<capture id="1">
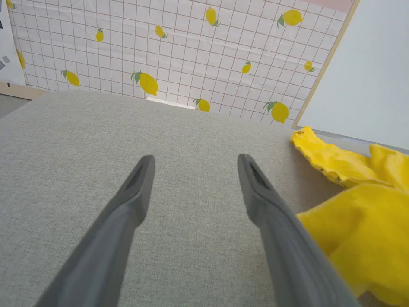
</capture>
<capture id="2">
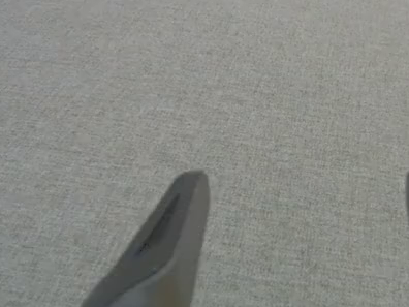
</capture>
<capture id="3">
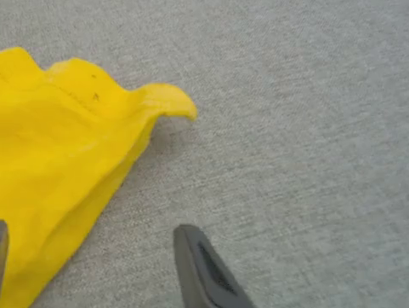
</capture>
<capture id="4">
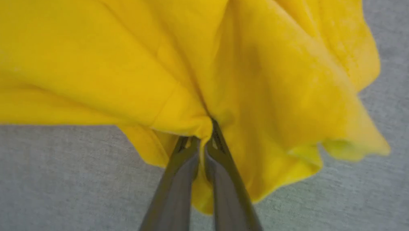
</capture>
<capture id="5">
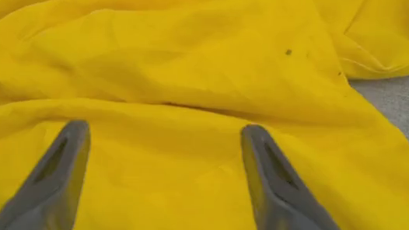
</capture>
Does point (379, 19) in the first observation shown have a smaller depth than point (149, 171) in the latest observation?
no
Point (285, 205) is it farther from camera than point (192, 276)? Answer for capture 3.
yes
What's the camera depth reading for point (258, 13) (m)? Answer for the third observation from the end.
0.199
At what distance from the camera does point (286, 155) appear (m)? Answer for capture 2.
0.216
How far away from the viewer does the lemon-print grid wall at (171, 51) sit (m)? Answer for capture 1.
0.791
